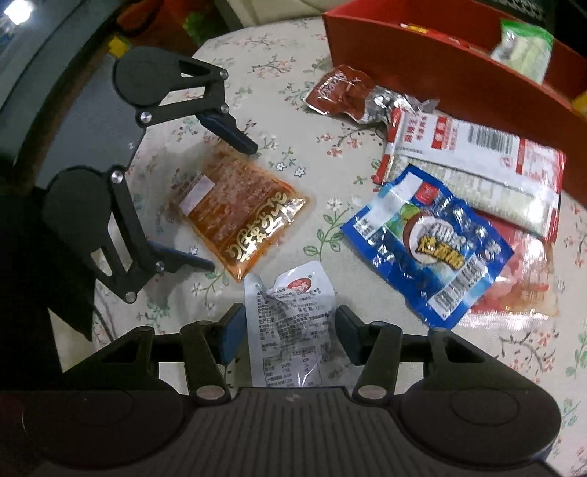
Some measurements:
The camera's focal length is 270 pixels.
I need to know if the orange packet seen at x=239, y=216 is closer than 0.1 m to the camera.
no
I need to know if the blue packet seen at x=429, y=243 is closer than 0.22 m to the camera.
yes
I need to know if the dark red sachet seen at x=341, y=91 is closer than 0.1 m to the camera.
no
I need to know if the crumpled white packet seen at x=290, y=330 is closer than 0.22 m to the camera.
yes
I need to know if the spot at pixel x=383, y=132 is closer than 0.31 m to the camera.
yes
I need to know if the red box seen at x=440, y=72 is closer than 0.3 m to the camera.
yes
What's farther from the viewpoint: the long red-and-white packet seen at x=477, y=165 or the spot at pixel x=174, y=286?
the spot at pixel x=174, y=286
